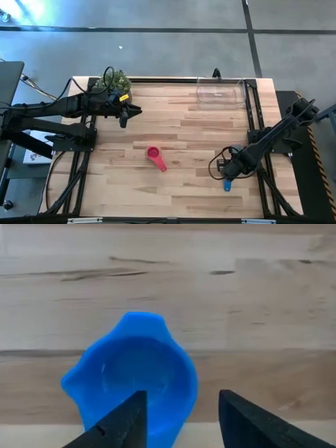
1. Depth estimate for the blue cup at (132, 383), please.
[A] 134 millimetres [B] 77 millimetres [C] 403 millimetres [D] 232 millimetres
A
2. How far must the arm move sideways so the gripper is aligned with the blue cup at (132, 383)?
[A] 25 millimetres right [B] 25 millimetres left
B
